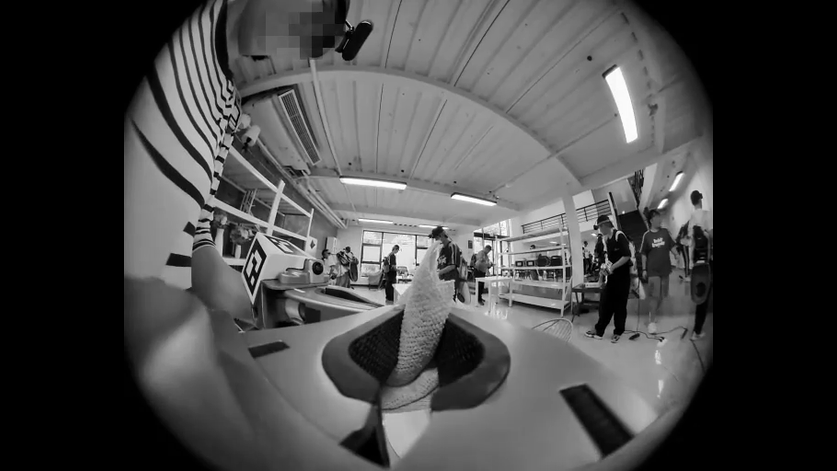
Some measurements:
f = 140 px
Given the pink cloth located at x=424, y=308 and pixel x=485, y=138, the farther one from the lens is pixel x=485, y=138.
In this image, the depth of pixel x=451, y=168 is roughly 2.38 m.
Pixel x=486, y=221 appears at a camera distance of 4.61 m.
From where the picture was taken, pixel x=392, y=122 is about 1.48 m away.
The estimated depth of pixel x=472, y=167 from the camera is 2.28 m.
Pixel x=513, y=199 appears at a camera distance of 3.14 m.
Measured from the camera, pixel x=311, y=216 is 2.08 m away.
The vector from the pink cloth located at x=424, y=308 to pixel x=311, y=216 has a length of 2.77 m.
